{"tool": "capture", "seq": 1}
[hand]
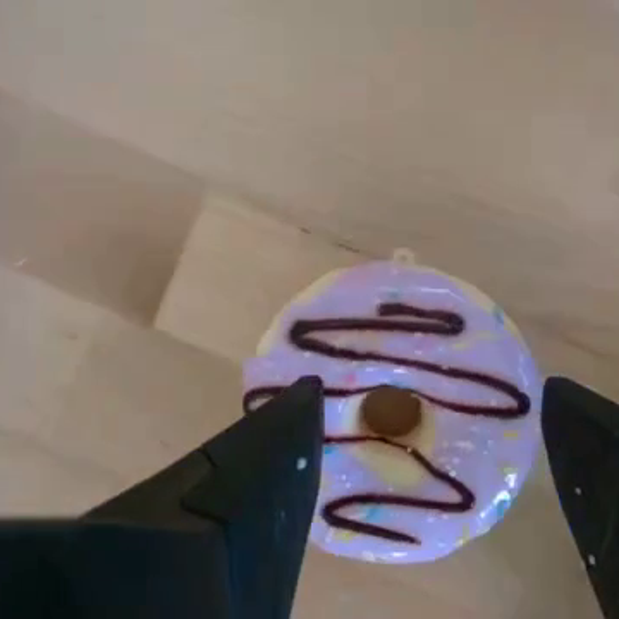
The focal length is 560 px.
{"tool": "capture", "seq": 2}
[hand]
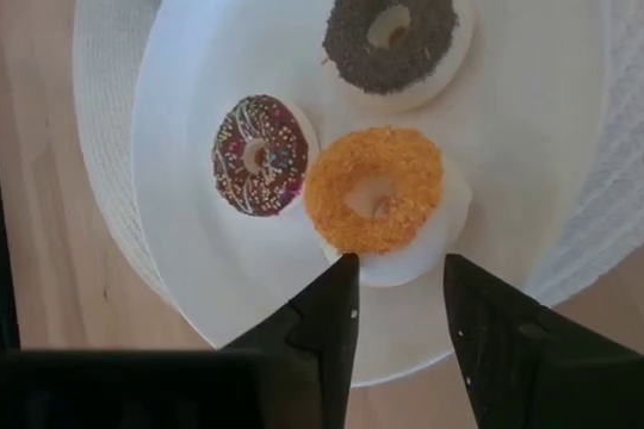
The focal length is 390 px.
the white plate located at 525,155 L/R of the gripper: right
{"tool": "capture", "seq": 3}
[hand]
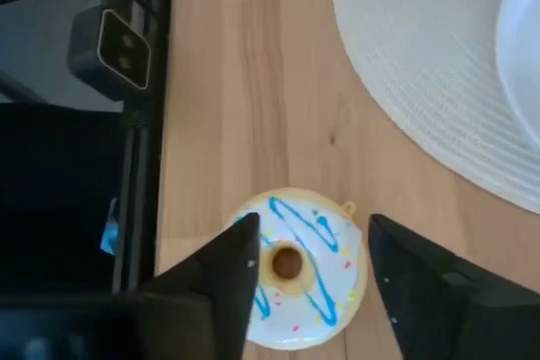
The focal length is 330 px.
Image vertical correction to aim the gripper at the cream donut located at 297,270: down
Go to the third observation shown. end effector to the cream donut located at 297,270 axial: 2 inches
